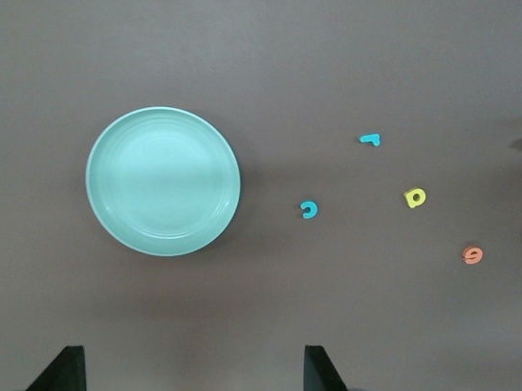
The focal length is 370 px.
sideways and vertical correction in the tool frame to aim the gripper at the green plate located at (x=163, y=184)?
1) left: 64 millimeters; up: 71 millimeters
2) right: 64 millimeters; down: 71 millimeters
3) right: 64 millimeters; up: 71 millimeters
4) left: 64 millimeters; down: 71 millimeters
1) left: 64 millimeters; up: 71 millimeters
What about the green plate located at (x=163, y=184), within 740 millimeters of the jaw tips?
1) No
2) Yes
2) Yes
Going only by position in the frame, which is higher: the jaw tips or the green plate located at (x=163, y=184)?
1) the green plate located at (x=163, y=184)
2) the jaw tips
1) the green plate located at (x=163, y=184)
